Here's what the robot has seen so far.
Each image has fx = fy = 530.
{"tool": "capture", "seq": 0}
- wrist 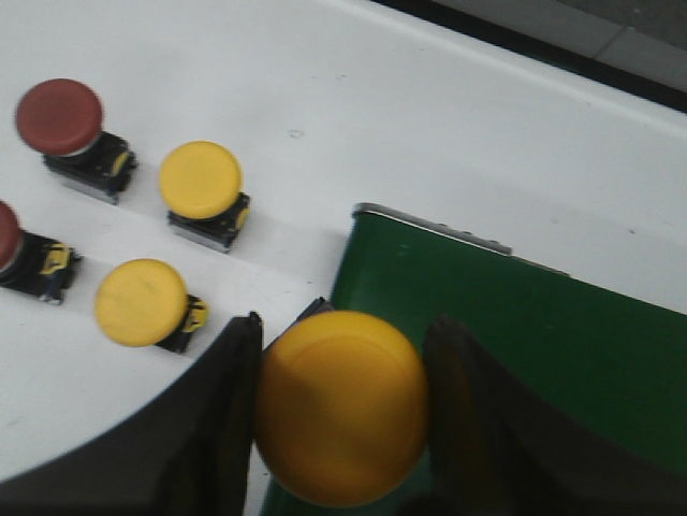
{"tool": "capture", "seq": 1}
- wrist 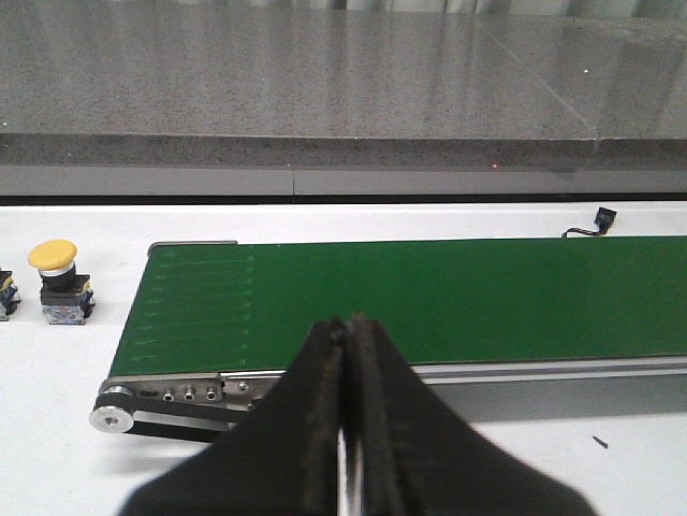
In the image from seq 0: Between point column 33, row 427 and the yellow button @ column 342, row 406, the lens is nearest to the yellow button @ column 342, row 406.
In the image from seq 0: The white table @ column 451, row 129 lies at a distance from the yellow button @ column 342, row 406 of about 29 cm.
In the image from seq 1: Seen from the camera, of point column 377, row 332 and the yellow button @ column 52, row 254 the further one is the yellow button @ column 52, row 254.
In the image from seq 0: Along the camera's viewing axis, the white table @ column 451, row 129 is 36 cm out.
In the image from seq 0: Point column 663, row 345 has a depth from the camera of 26 cm.
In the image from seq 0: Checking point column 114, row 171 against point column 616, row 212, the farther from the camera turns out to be point column 616, row 212.
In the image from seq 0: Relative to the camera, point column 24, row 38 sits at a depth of 34 cm.
